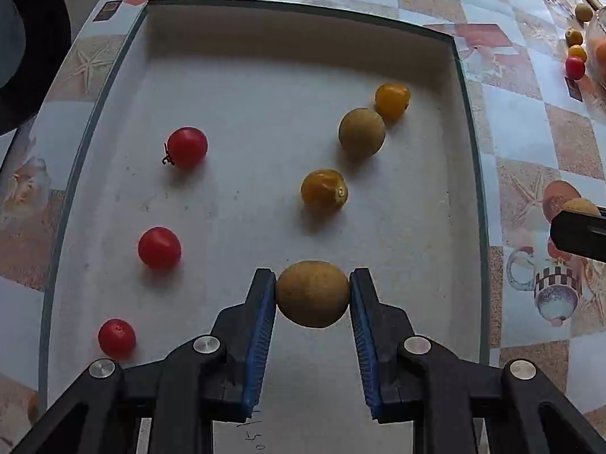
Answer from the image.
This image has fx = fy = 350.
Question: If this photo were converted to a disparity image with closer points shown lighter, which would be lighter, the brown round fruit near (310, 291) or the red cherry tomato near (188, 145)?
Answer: the brown round fruit

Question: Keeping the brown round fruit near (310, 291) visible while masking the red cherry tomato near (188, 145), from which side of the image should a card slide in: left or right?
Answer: left

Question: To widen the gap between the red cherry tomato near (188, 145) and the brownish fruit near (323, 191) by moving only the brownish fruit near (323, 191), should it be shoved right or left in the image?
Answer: right

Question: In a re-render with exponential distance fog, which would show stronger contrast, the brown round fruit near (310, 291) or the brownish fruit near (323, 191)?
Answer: the brown round fruit

